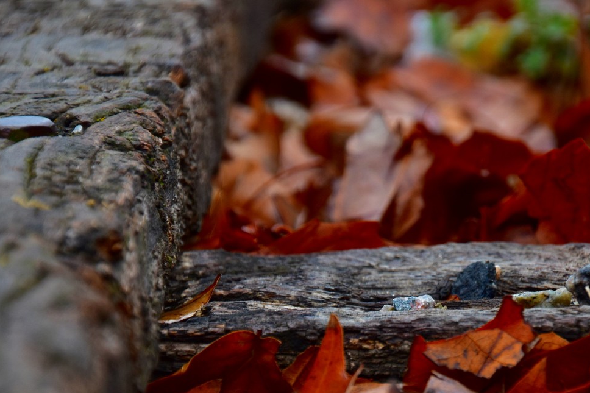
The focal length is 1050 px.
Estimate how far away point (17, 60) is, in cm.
67.8
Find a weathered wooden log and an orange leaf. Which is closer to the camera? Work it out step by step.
Weathered wooden log: at (379, 280), depth ≈ 60.2 cm
Orange leaf: at (232, 368), depth ≈ 53.4 cm
Comparison: 53.4 < 60.2
Answer: orange leaf
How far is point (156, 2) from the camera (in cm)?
78.8
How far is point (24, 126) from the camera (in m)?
0.558
